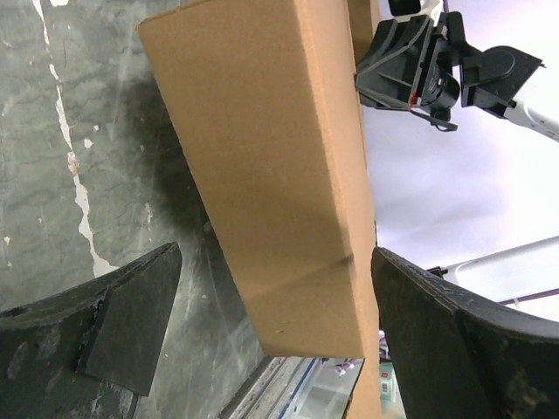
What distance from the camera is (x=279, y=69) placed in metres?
0.12

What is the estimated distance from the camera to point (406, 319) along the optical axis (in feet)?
0.35

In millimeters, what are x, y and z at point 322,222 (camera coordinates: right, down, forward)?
(19, 4, 150)

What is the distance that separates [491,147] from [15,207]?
2.316 ft

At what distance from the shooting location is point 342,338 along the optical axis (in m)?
0.18

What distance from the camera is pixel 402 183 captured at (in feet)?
2.31

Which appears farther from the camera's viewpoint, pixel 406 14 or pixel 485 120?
pixel 485 120

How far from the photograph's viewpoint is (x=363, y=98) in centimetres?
38.9

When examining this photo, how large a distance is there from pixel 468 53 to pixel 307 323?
1.348ft

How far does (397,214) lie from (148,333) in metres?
0.68

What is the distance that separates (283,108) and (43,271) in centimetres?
11.6

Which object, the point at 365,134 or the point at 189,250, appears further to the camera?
the point at 365,134

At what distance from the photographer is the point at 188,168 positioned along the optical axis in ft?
0.70

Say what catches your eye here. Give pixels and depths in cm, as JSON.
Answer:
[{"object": "cardboard", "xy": [262, 158], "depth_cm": 14.2}]

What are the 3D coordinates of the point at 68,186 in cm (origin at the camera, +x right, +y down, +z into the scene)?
(-9.1, -1.1, 14.6)

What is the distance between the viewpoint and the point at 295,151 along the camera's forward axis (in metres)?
0.14

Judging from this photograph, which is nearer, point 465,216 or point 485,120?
point 485,120

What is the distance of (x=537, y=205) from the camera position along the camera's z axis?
2.010ft
